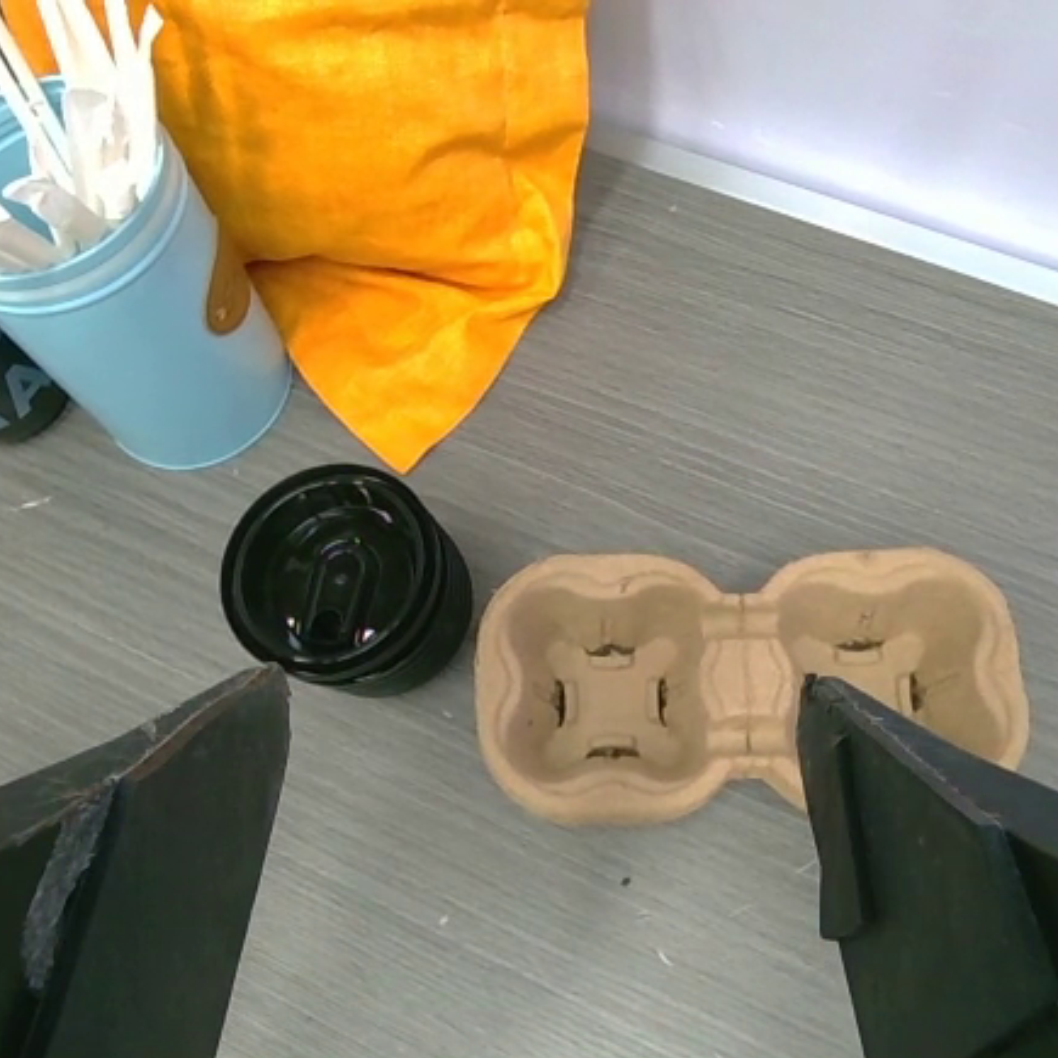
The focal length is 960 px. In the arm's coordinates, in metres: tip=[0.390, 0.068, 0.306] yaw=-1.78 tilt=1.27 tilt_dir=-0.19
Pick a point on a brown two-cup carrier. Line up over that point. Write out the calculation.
Brown two-cup carrier: at (747, 677)
Spot straight below the gripper: (589, 880)
Gap right in the picture ≈ 0.065 m
Gap up in the picture ≈ 0.070 m
Picture right, in the arm's axes = (cos(yaw), sin(yaw)) = (cos(-1.78), sin(-1.78)) = (-0.208, -0.978)
Picture up, in the arm's axes = (-sin(yaw), cos(yaw)) = (0.978, -0.208)
Move = gap right × picture right + gap up × picture up = 0.065 × (-0.208, -0.978) + 0.070 × (0.978, -0.208) = (0.055, -0.078) m
Target = tip + move = (0.390, 0.068) + (0.055, -0.078) = (0.445, -0.010) m
Distance to move = √(0.055² + (-0.078)²) = 0.095 m
Lined up before the move (within 0.02 m)? 0.095 ≥ 0.02, so no
